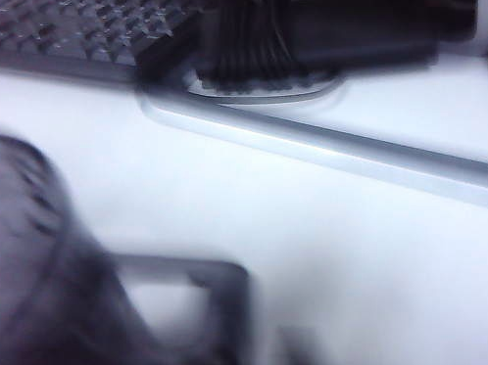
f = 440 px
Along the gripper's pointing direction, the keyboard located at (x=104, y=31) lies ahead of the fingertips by 23.9 cm.
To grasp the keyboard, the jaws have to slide left.
